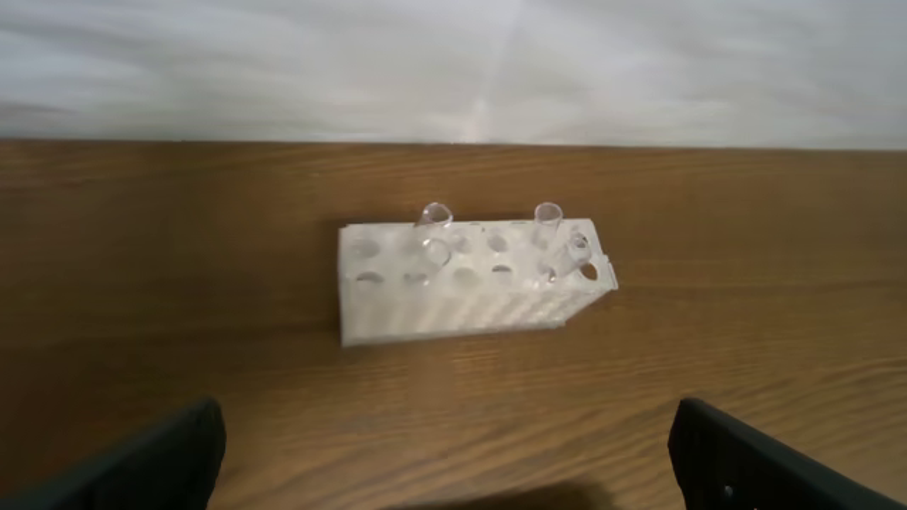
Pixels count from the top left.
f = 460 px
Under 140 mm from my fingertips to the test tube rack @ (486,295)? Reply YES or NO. NO
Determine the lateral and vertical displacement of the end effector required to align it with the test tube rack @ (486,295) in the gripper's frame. right by 16 mm / down by 86 mm
